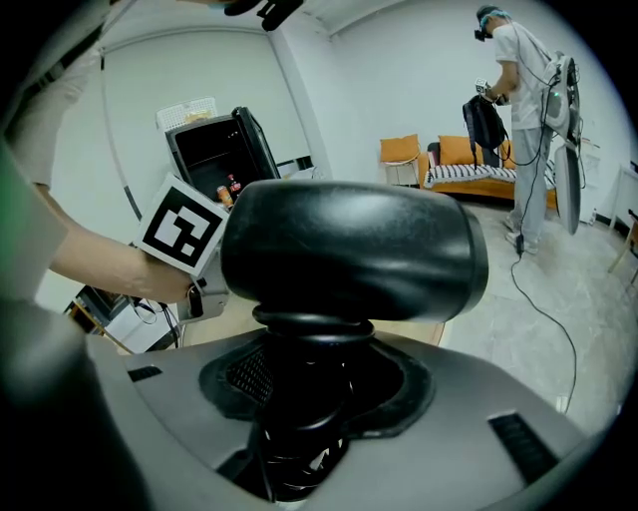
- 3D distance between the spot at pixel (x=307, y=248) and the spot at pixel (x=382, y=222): 1.5 inches.
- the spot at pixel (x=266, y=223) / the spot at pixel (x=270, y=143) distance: 63.2 inches.
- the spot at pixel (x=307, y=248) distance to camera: 2.7 inches.
